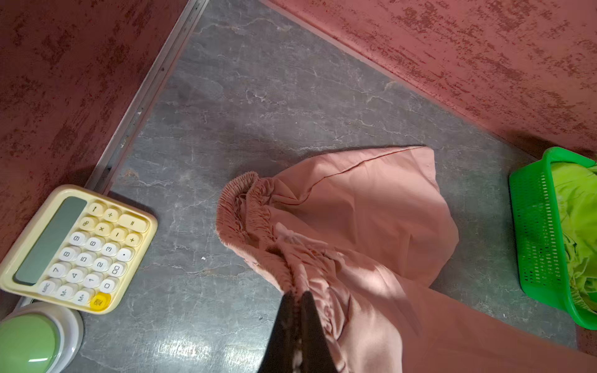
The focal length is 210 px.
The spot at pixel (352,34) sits 496 millimetres from the camera.
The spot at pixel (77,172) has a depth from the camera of 314 millimetres.
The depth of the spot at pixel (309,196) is 368 millimetres.
